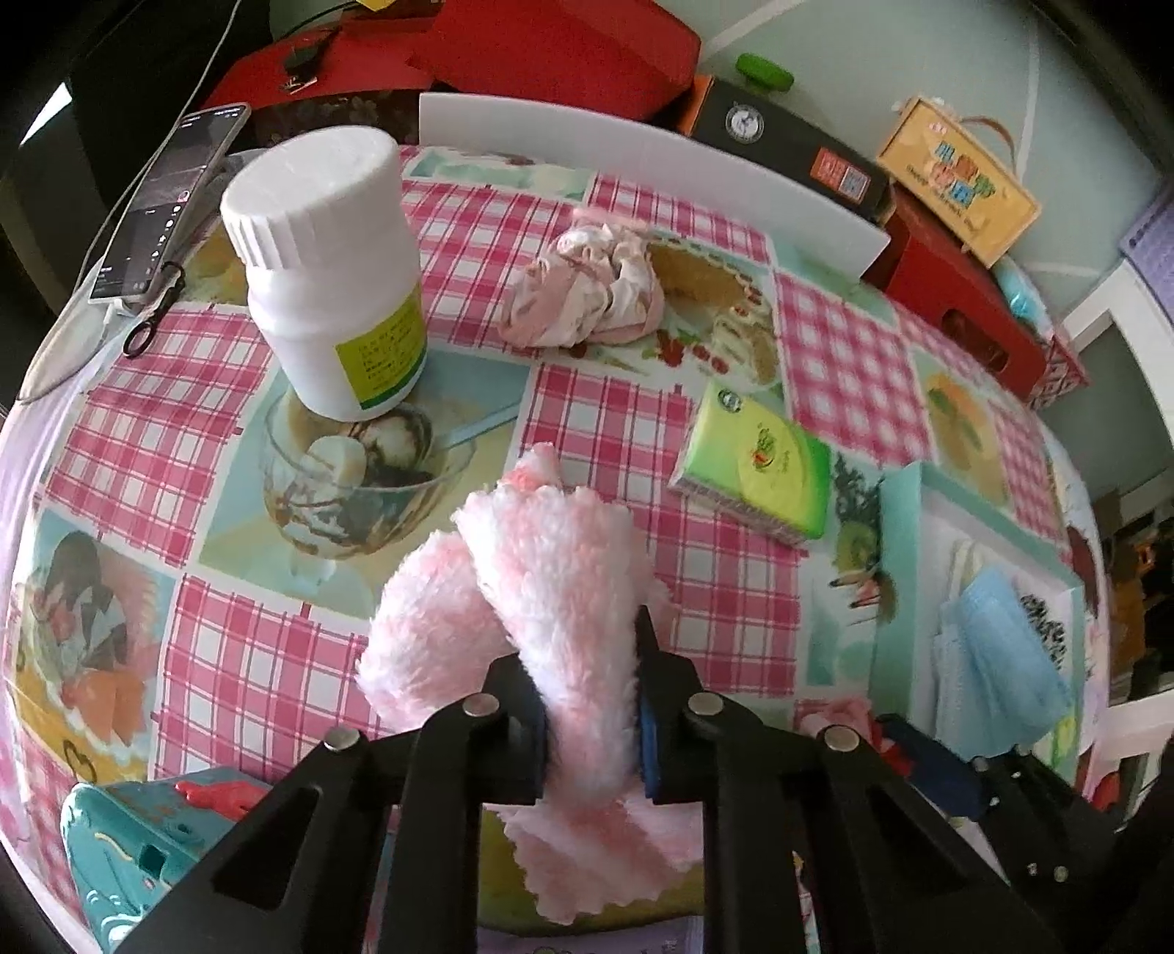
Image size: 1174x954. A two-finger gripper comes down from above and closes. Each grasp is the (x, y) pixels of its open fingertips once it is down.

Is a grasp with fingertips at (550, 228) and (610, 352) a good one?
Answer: Yes

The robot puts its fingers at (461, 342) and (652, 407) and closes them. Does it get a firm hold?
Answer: No

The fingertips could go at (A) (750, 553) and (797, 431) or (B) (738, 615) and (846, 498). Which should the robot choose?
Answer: A

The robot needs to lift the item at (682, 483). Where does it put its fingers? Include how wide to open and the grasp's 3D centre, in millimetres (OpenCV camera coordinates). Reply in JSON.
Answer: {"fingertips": [[680, 544], [713, 373]], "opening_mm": 84, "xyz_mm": [46, -23, 177]}

